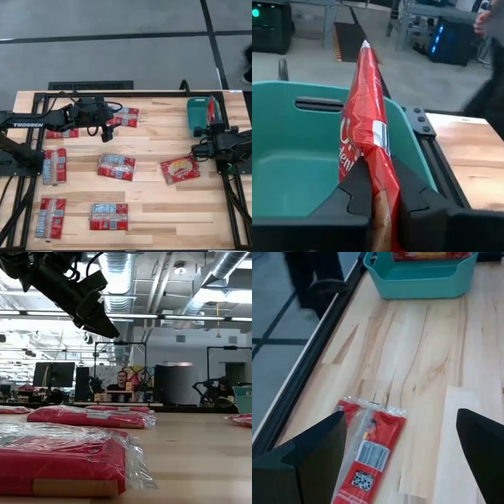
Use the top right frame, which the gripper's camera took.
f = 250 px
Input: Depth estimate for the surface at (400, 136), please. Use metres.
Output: It's 0.216 metres away.
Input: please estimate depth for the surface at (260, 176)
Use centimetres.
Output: Roughly 22.1 centimetres.
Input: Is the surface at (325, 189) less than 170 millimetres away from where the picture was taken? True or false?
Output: false
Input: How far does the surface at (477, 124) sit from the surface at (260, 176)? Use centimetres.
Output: I'd say 31.5 centimetres.
